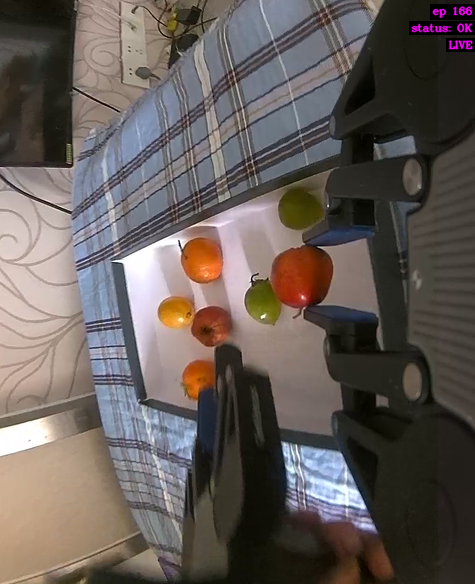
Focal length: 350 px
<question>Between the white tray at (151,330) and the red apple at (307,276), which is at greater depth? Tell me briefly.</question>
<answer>The white tray is deeper.</answer>
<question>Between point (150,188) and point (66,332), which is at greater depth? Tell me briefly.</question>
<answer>That would be point (66,332).</answer>
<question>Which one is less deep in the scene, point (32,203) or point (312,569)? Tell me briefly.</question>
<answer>It looks like point (312,569) is nearer.</answer>
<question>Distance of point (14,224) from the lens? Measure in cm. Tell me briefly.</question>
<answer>Roughly 56.3 cm.</answer>
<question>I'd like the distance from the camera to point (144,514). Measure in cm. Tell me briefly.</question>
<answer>Depth: 50.0 cm.</answer>
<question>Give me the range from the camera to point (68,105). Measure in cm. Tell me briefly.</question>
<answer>It's roughly 56.8 cm from the lens.</answer>
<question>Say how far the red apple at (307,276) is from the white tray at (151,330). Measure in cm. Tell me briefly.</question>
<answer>Estimated: 28.9 cm.</answer>
